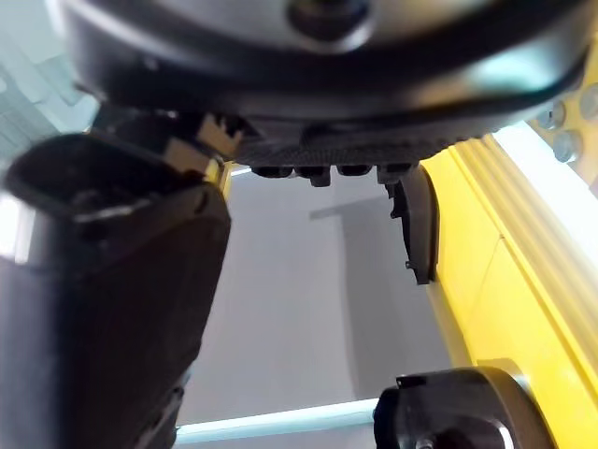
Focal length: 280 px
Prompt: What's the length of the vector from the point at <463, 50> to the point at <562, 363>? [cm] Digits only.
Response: 23.8

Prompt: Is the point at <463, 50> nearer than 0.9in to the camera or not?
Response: no

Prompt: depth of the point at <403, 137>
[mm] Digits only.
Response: 61

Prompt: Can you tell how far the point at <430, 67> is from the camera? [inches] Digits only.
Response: 1.8

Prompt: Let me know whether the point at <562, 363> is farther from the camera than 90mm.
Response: yes

